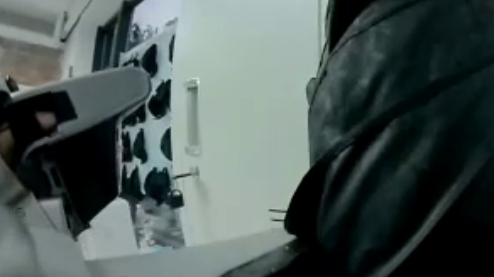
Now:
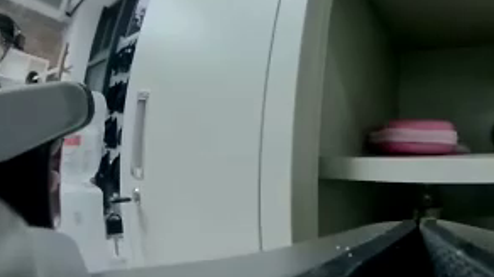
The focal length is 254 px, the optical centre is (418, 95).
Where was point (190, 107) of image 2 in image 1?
[248, 84]
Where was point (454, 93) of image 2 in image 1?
hidden
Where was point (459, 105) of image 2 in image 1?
hidden
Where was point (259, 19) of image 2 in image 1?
[303, 6]
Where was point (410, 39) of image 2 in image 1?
hidden
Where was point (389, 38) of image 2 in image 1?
hidden
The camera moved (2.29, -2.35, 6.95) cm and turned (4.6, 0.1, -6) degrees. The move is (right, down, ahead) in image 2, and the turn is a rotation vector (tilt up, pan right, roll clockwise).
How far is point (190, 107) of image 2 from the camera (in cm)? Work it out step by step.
In image 1: (248, 84)
Lens distortion: too large to triangulate
Depth by eye ≈ 20.2 cm
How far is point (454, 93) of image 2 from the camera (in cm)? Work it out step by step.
In image 1: hidden, so can't triangulate
Depth by eye ≈ 55.7 cm
